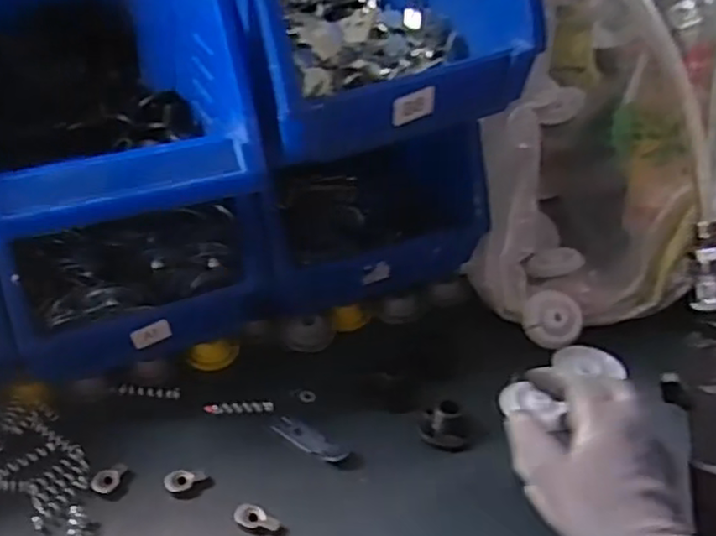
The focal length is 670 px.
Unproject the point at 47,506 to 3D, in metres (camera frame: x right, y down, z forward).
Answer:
(-0.216, 0.167, 0.418)

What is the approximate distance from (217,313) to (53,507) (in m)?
0.197

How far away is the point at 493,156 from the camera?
60.7 centimetres

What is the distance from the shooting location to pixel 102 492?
43.3cm

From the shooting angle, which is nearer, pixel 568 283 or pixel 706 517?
pixel 706 517

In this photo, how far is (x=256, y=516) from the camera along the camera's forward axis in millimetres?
433

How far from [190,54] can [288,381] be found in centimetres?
26.4

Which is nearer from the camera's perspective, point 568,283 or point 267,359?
point 267,359

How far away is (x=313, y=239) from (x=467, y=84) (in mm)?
159

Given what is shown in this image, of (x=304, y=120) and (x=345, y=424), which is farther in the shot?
(x=345, y=424)

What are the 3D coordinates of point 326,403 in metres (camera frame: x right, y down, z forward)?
(-0.027, 0.109, 0.532)

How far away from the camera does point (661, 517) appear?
0.402 metres

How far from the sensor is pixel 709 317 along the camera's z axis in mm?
441

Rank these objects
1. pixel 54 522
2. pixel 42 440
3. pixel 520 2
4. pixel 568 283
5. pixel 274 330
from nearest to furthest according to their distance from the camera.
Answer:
pixel 54 522
pixel 42 440
pixel 520 2
pixel 274 330
pixel 568 283

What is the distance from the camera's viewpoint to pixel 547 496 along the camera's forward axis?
416 millimetres

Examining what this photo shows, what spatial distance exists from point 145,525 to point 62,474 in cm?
7.7

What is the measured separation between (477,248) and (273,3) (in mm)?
289

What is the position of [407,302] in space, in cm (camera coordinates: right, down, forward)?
(3.8, 3.4, 61.9)

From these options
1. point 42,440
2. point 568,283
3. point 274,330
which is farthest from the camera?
point 568,283

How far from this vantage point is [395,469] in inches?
19.14

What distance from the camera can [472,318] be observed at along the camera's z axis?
622 millimetres

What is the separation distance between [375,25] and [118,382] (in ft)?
1.218

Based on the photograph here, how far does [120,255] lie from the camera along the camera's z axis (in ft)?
1.568
